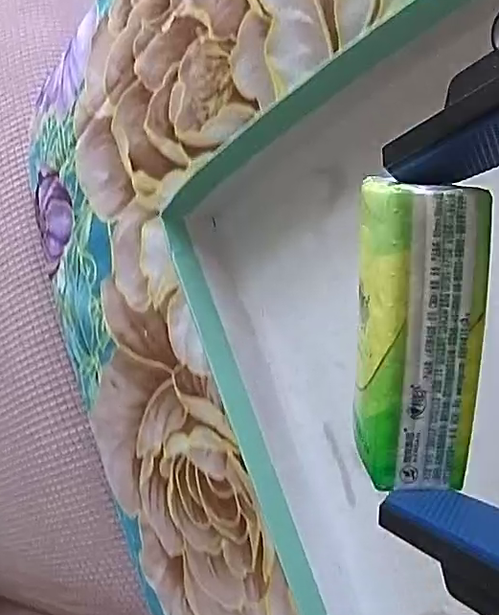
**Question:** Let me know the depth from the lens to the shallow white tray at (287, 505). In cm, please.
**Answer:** The shallow white tray at (287, 505) sits 23.5cm from the camera.

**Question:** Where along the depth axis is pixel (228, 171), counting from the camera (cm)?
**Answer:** Seen from the camera, pixel (228, 171) lies at a depth of 24.2cm.

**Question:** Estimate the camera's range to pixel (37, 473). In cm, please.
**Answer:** The range from the camera to pixel (37, 473) is 44.2cm.

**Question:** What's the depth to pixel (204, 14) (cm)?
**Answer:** Looking through the camera, pixel (204, 14) is about 25.3cm away.

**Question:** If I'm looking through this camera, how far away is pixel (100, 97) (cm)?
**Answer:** Pixel (100, 97) lies at roughly 32.2cm from the camera.

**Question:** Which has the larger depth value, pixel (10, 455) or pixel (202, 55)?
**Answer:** Of pixel (10, 455) and pixel (202, 55), the one with the larger depth is pixel (10, 455).

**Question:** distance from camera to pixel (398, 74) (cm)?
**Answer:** Relative to the camera, pixel (398, 74) sits at a depth of 19.6cm.

